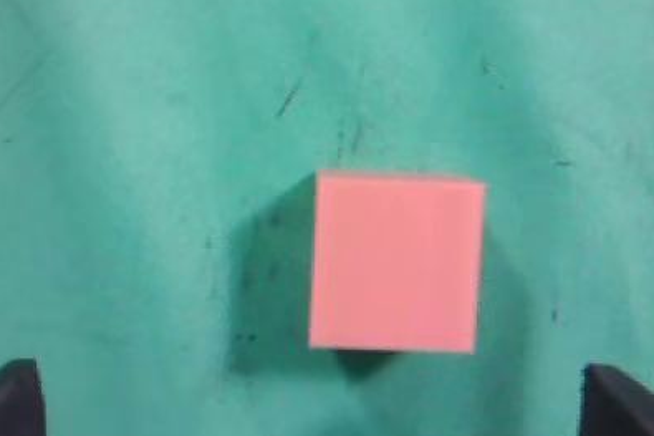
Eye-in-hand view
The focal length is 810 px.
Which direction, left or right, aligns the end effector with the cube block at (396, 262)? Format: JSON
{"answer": "right"}
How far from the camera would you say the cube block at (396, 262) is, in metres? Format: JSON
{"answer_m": 0.149}
